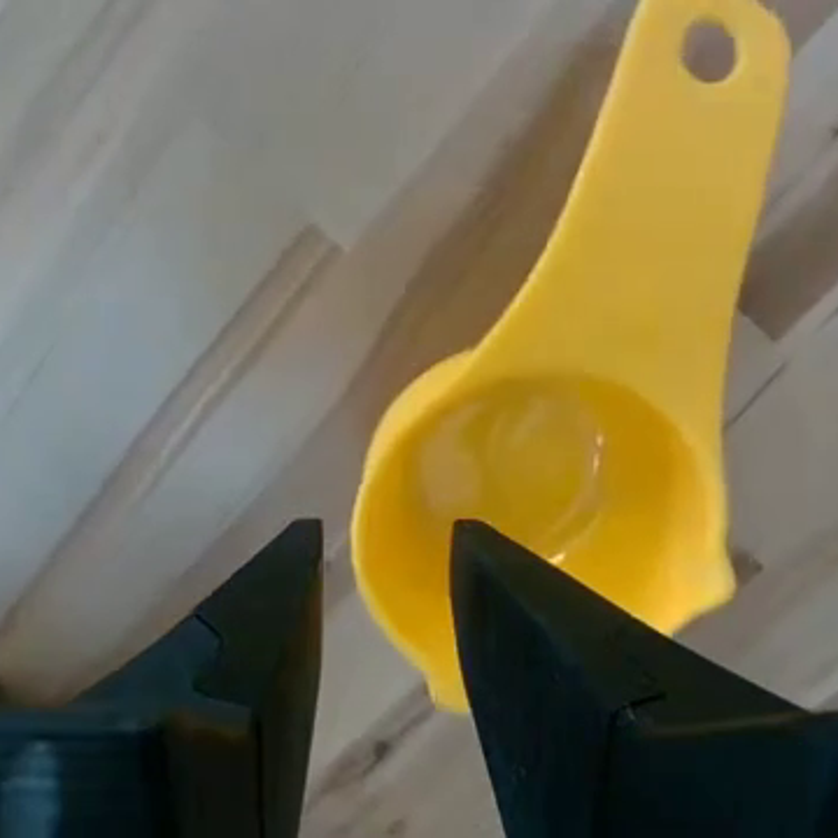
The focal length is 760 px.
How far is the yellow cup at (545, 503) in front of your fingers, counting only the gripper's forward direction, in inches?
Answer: 2.5
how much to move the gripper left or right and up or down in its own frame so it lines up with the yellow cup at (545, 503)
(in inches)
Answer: 1.6 to the right / 0.9 down
